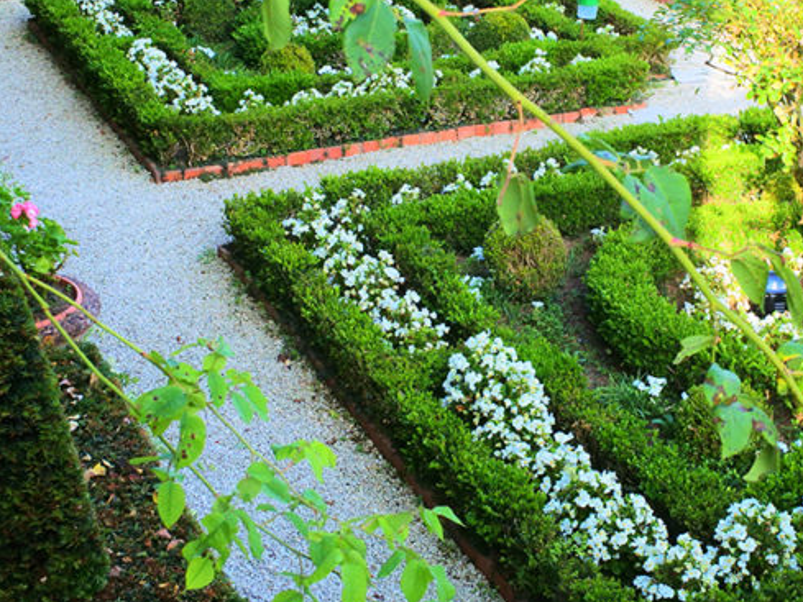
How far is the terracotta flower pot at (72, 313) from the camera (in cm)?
612.5
